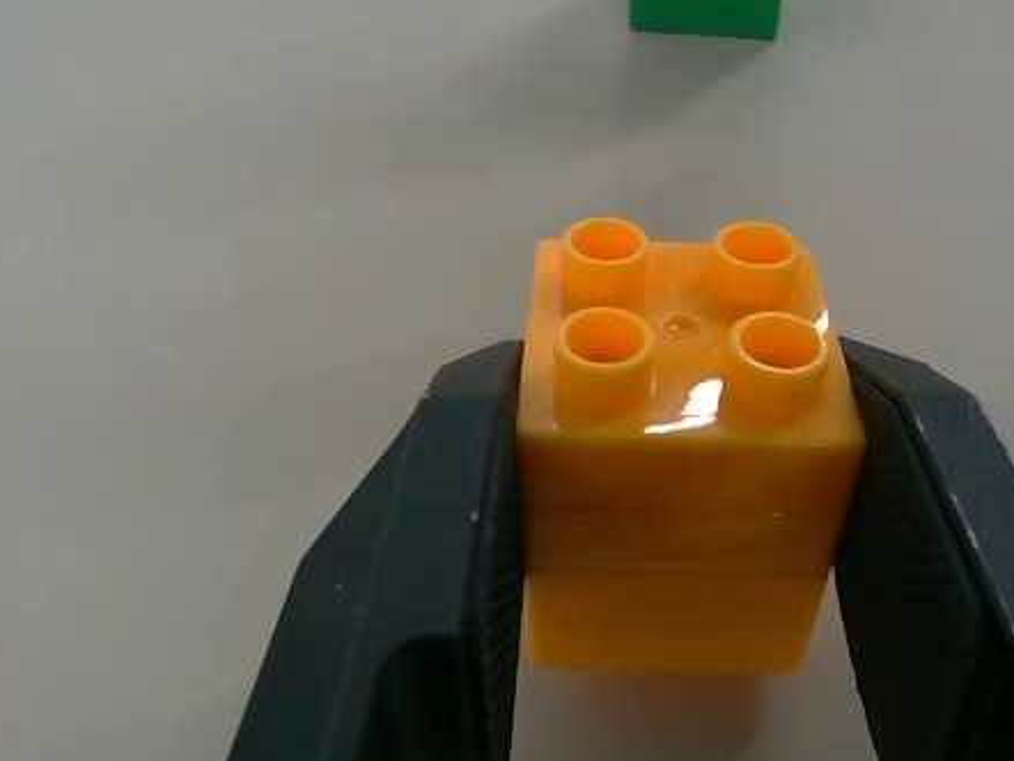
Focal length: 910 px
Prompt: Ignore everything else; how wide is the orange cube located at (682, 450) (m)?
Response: 0.030 m

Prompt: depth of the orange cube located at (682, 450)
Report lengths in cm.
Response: 7.9 cm

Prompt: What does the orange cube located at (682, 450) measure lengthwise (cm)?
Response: 4.5 cm

